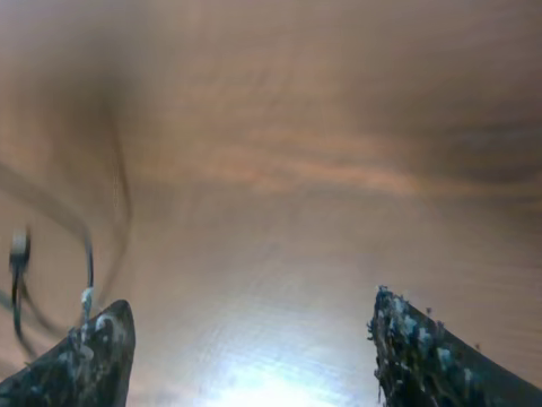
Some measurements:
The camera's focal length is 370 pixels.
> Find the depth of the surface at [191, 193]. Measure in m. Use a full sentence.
The surface at [191, 193] is at a depth of 0.314 m.
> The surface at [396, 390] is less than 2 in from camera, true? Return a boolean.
False
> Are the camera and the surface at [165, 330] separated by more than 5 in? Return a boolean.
True
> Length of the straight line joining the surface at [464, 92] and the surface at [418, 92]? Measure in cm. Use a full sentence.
The surface at [464, 92] and the surface at [418, 92] are 2.9 cm apart.
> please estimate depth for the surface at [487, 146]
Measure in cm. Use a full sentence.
The distance from the camera to the surface at [487, 146] is 25.2 cm.
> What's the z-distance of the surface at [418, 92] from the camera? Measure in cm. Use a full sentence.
Looking through the camera, the surface at [418, 92] is about 27.2 cm away.
